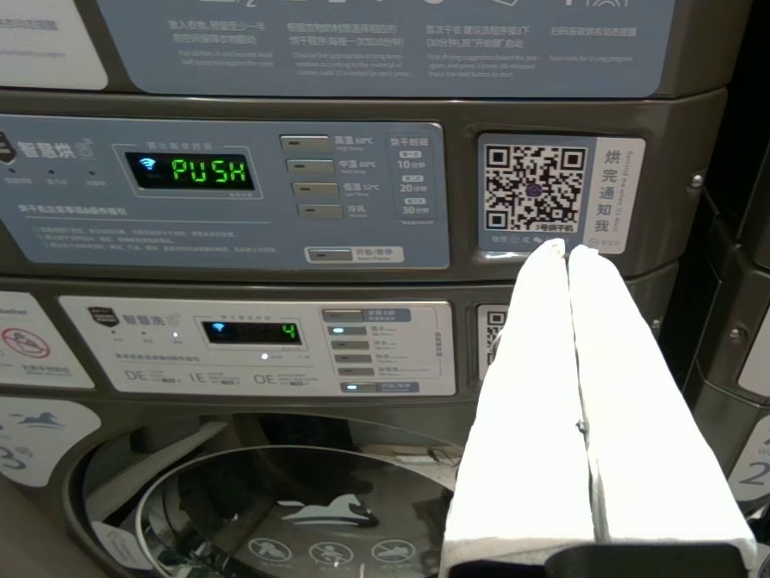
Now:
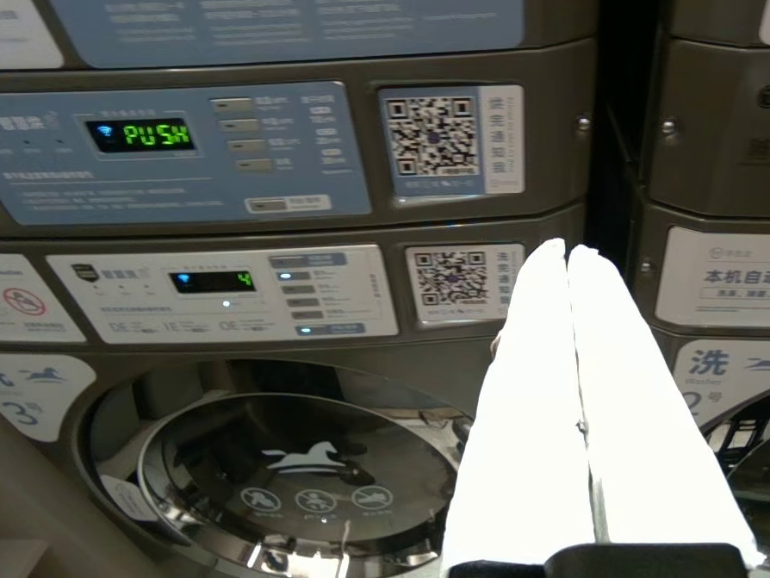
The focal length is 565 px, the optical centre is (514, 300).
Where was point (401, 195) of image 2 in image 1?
[485, 250]
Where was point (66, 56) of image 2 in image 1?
[112, 76]
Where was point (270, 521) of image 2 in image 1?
[277, 570]
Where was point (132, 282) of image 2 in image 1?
[157, 329]
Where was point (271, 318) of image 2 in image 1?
[314, 373]
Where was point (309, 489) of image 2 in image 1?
[325, 541]
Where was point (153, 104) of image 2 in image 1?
[211, 137]
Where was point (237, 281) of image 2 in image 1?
[280, 333]
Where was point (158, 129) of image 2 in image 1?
[212, 165]
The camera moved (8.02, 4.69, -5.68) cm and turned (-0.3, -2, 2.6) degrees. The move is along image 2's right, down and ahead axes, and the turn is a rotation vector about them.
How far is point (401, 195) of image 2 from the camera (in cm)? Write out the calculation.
Match in image 1: (485, 250)
Lens distortion: small
Corrected for the turn = (485, 250) rotated by (0.3, 2, -2.6) degrees = (502, 248)
Disparity in x = 502 - 401 = 101 px
Pixels from centre = 502 - 514 = -12 px
Depth = (focal length · move right - pixels from centre · move ahead) / disparity = (565 · 8.02 - (-12) · (-5.68)) / 101 = (4531.3 - 68.16) / 101 = 4463.14 / 101 = 44.2 cm
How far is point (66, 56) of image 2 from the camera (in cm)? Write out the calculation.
Match in image 1: (112, 76)
Lens distortion: small
Corrected for the turn = (112, 76) rotated by (0.3, 2, -2.6) degrees = (131, 96)
Disparity in x = 131 - 66 = 65 px
Pixels from centre = 131 - 514 = -383 px
Depth = (focal length · move right - pixels from centre · move ahead) / disparity = (565 · 8.02 - (-383) · (-5.68)) / 65 = (4531.3 - 2175.44) / 65 = 2355.86 / 65 = 36.2 cm
